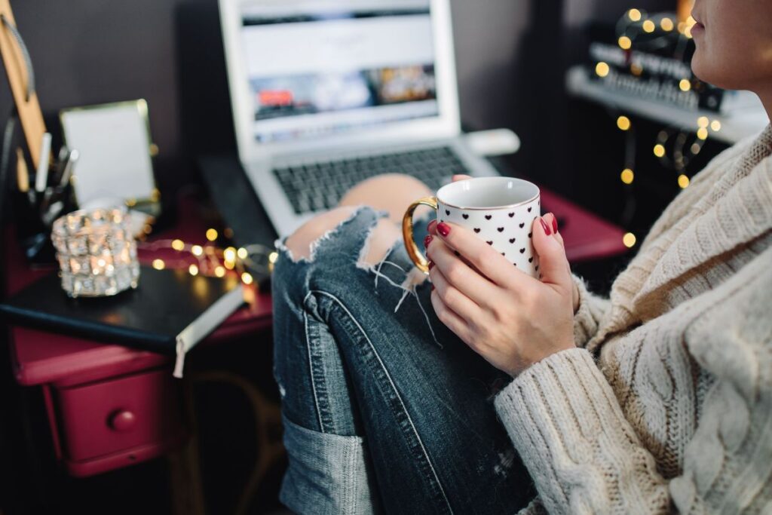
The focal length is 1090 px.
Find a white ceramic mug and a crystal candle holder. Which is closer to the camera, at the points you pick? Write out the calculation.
White ceramic mug: at (485, 217), depth ≈ 101.2 cm
Crystal candle holder: at (96, 252), depth ≈ 127.1 cm
Compare the depths: 101.2 < 127.1
Closer: white ceramic mug
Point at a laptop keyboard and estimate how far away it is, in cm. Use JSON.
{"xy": [359, 168], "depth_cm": 155.3}
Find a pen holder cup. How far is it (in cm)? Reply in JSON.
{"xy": [39, 218], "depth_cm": 139.3}
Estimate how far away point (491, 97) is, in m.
1.862
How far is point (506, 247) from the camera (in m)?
1.025
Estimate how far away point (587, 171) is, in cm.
194.4
